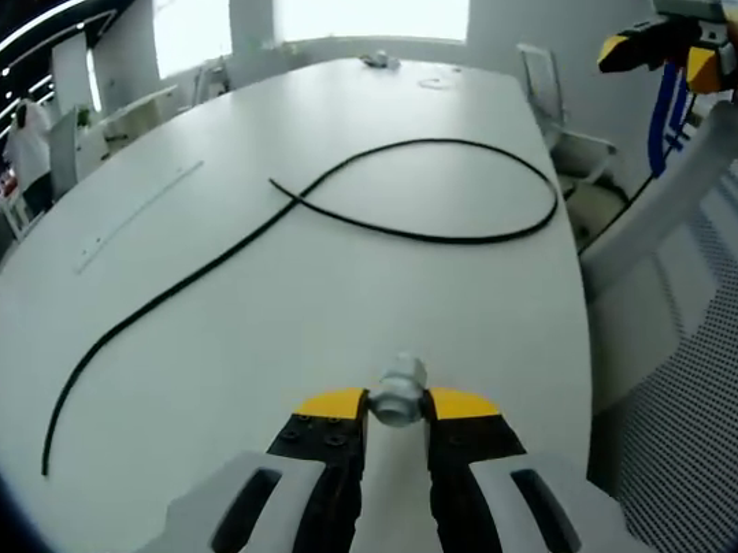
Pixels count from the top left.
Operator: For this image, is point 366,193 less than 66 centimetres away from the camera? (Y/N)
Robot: Y.
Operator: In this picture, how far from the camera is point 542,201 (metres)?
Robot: 0.307 metres.
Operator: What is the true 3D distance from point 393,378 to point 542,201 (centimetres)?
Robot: 31.2 centimetres.
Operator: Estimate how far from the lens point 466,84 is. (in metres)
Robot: 0.871 metres.
